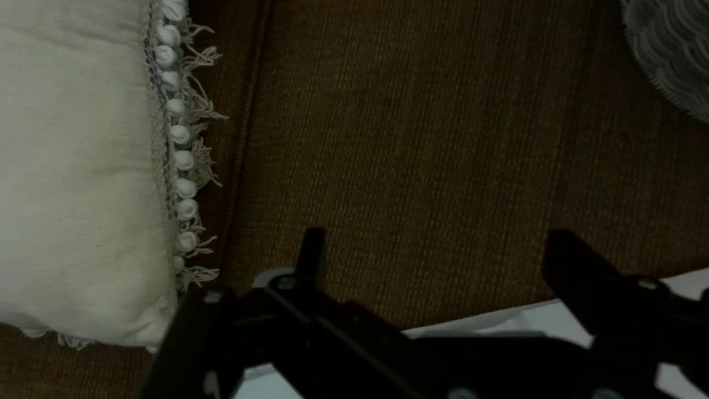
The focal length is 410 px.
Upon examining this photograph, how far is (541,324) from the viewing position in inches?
10.23

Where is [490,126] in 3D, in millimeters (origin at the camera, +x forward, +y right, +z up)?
(292, 95, 54)

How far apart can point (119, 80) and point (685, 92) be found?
350mm

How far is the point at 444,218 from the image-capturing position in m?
0.289

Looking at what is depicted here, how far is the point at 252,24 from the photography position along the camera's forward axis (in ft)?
1.116

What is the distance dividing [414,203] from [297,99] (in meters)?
0.127

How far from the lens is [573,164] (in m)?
0.277

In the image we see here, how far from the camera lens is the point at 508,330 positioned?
26.4 cm

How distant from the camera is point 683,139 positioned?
26.8 cm

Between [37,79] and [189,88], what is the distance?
0.092 metres

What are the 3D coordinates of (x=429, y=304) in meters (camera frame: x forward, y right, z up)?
(0.282, 0.049, -0.072)

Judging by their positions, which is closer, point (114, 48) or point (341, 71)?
point (114, 48)

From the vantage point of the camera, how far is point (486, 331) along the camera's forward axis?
0.267 meters

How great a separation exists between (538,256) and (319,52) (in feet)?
0.739

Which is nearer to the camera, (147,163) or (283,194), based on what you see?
(147,163)

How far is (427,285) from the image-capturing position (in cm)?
28.4

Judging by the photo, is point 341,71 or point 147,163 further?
point 341,71

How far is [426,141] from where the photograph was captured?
29.9 centimetres

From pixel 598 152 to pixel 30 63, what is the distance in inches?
13.89

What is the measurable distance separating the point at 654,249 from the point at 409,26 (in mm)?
230

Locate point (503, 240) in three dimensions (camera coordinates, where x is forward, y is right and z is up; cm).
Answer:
(27.9, 10.0, -2.7)
